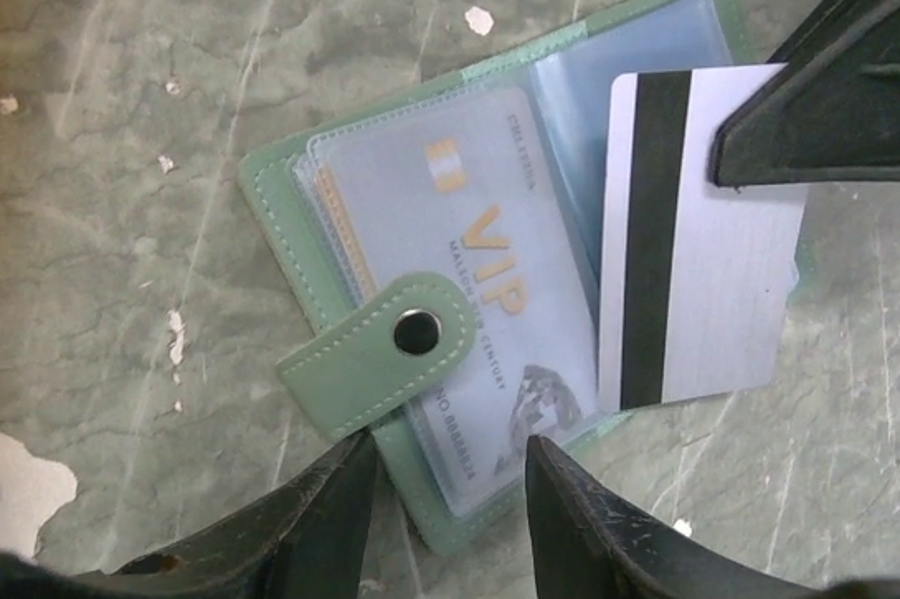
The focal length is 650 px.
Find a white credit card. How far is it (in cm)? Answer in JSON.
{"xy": [697, 254], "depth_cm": 16.3}
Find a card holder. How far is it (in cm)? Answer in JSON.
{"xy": [306, 183], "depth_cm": 14.2}
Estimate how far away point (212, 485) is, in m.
0.139
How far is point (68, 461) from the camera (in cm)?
12.6
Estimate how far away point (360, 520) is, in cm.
14.2
